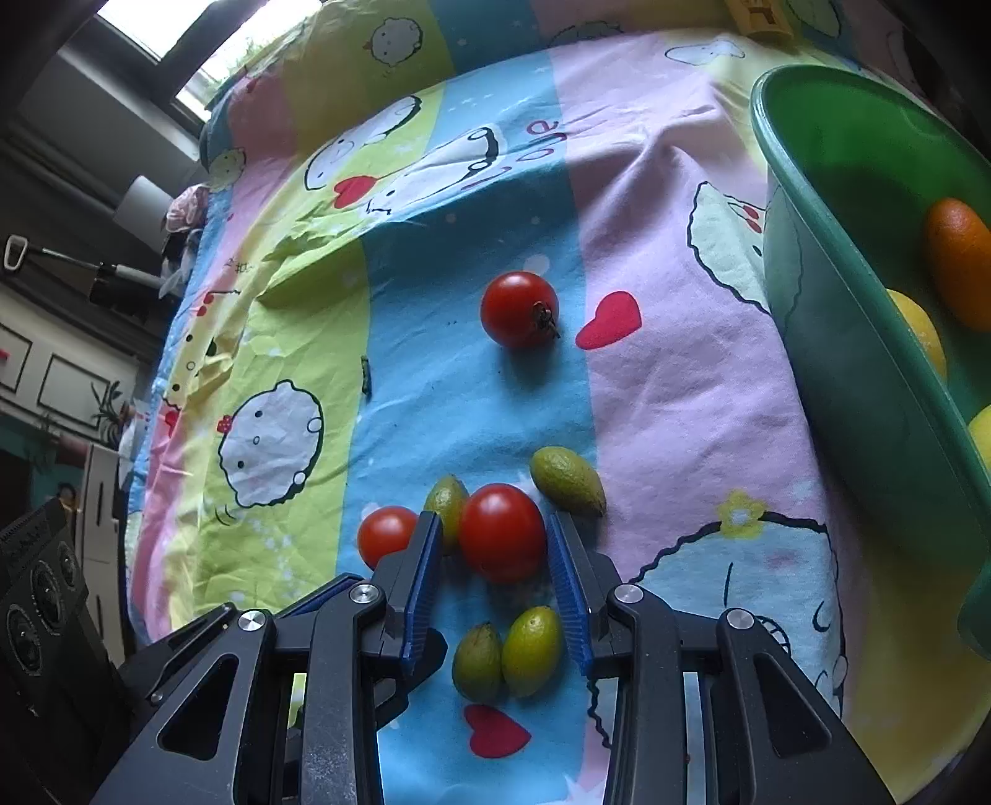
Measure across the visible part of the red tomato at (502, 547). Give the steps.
Physical size ≈ 3.3 cm
Opposite edges: (502, 483), (502, 583)
Size in the image = 583 - 483 = 100 px
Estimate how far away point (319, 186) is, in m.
0.322
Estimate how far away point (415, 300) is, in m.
0.191
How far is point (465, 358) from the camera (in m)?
0.170
